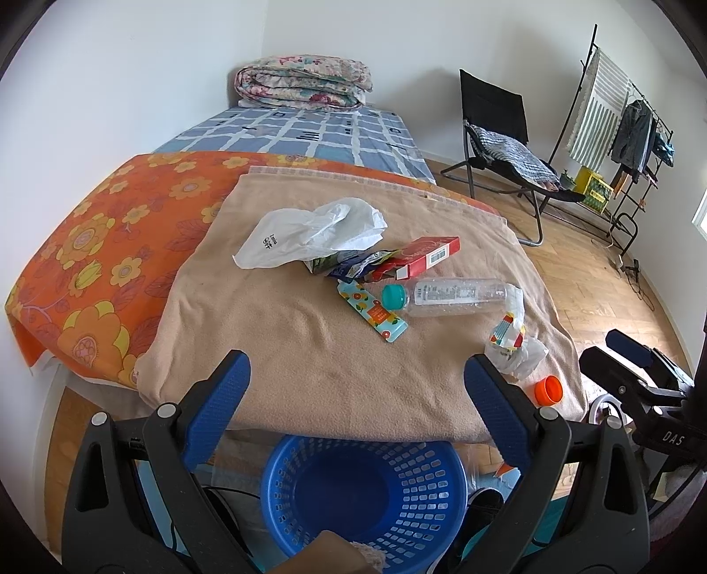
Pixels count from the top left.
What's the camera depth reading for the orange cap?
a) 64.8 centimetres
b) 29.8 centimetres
b) 29.8 centimetres
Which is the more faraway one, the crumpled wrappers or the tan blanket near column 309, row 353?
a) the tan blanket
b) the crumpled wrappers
b) the crumpled wrappers
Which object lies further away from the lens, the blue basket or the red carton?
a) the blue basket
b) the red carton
a) the blue basket
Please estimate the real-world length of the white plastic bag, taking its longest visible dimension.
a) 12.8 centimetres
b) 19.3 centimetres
b) 19.3 centimetres
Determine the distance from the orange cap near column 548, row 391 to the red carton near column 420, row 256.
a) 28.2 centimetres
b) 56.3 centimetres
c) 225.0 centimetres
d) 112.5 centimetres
a) 28.2 centimetres
